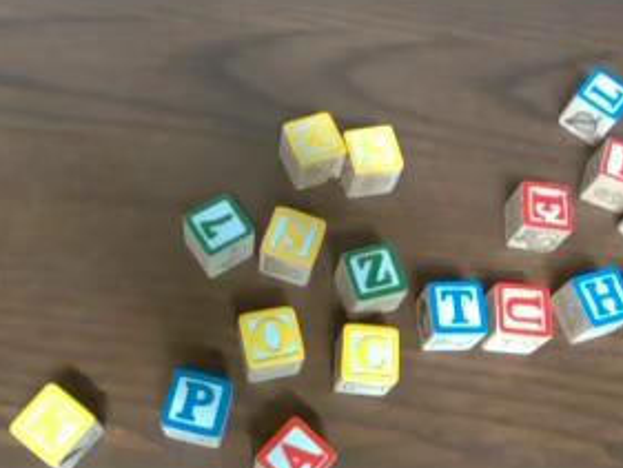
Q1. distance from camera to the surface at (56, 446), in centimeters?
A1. 33.5

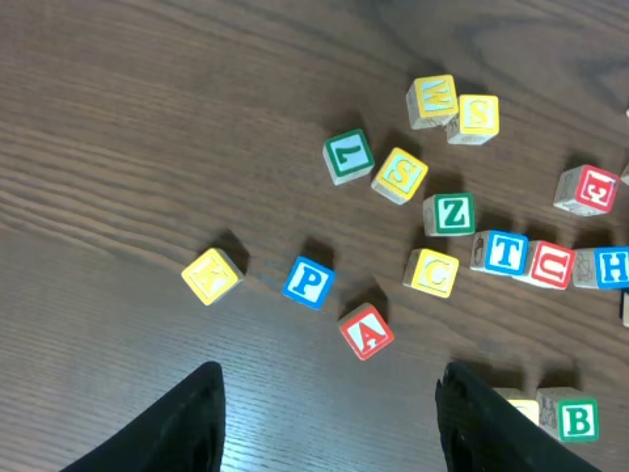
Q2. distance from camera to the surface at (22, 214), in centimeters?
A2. 33.7

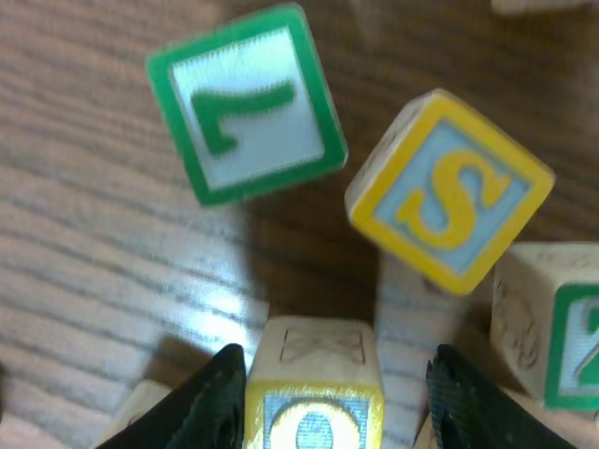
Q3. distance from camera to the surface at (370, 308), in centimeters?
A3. 11.3

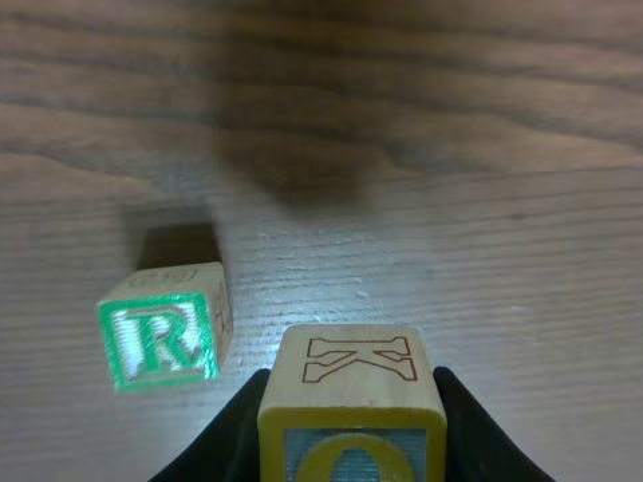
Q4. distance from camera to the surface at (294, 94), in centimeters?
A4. 14.2

